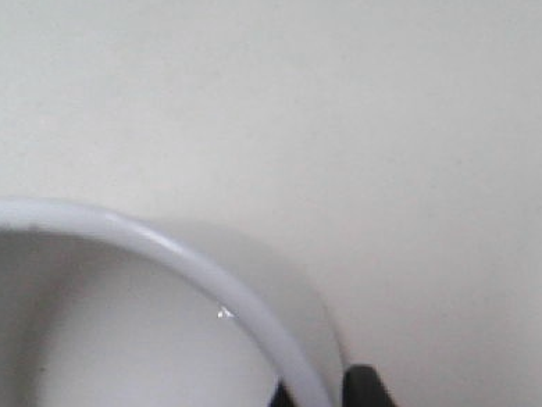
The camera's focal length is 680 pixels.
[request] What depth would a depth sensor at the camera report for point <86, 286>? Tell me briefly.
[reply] The camera is separated from point <86, 286> by 0.173 m.
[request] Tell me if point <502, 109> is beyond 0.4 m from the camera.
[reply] No
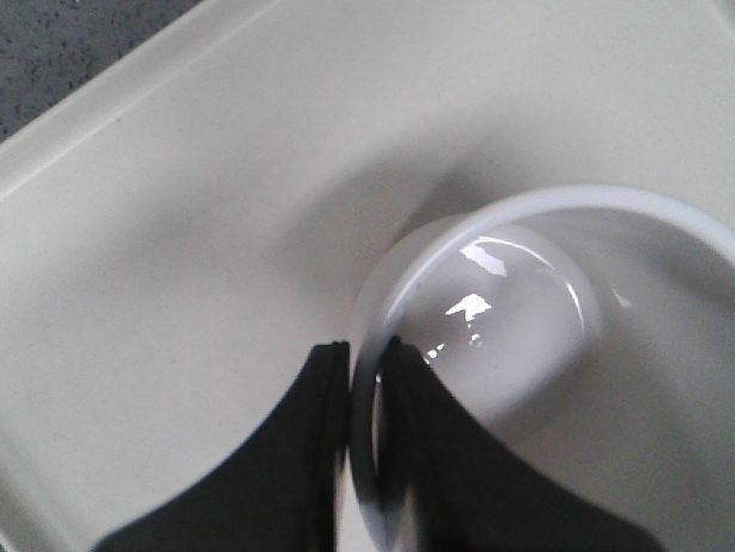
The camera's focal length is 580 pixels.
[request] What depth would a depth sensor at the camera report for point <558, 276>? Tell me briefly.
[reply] The camera is separated from point <558, 276> by 0.185 m.
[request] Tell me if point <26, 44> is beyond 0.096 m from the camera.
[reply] Yes
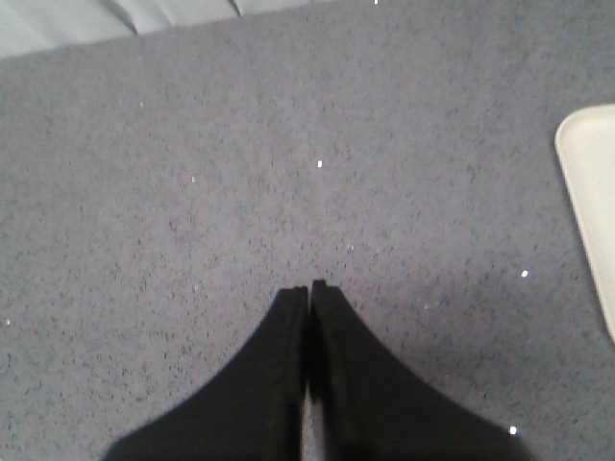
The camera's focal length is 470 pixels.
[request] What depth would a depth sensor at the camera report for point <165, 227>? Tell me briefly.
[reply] The camera is separated from point <165, 227> by 0.469 m.
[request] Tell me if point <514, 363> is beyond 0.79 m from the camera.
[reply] No
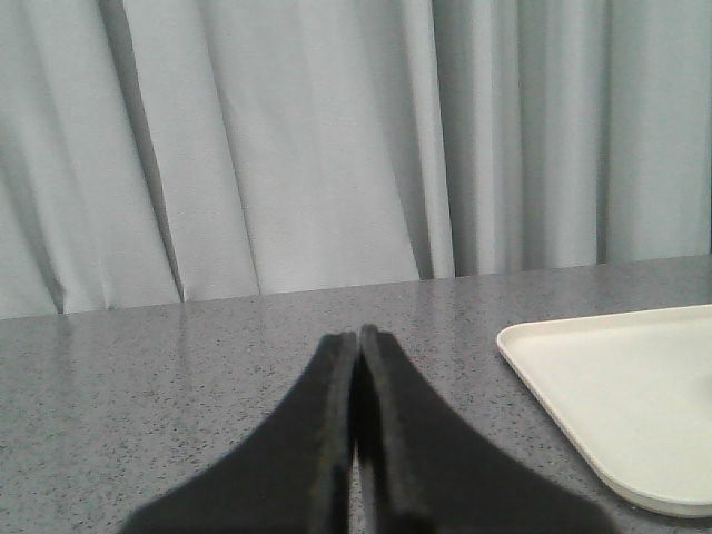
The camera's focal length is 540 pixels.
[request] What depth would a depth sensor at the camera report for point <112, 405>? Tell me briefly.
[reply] The camera is separated from point <112, 405> by 0.402 m.
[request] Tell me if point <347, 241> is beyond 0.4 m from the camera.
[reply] Yes
